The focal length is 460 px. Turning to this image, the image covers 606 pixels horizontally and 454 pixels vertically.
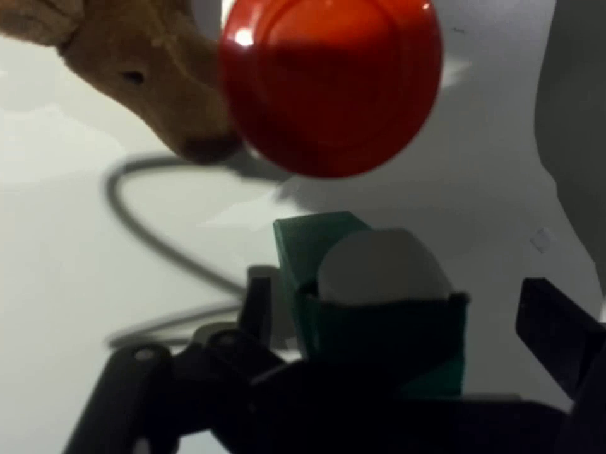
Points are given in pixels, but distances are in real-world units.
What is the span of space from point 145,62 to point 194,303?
118 millimetres

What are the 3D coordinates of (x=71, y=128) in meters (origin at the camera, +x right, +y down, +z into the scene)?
(-0.098, -0.042, 0.198)

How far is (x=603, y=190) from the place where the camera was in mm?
206

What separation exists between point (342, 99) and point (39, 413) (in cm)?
24.2

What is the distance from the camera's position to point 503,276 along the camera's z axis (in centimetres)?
21.9

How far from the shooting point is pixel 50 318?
224mm

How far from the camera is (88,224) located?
0.690 feet

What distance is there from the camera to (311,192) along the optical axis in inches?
8.11

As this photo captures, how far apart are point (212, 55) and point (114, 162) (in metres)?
0.079

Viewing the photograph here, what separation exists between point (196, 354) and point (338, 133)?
0.216 ft

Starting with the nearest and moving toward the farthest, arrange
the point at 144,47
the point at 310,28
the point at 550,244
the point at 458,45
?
the point at 310,28
the point at 144,47
the point at 458,45
the point at 550,244

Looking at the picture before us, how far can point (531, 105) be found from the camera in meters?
0.195

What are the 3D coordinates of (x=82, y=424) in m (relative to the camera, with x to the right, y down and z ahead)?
(-0.041, 0.037, 0.087)

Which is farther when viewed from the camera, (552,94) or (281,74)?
(552,94)

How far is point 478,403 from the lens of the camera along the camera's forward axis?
9.5cm

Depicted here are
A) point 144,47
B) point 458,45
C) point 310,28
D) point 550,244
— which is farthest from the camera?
point 550,244

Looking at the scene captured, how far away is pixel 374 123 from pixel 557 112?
146 millimetres

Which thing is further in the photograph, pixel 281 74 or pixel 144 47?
pixel 144 47

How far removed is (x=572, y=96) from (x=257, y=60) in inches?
6.48

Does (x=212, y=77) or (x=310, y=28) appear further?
(x=212, y=77)

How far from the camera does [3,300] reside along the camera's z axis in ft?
0.728

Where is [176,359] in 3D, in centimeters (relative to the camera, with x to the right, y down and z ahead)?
(-3.1, 3.3, 11.4)

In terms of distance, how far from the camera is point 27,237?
8.37 inches
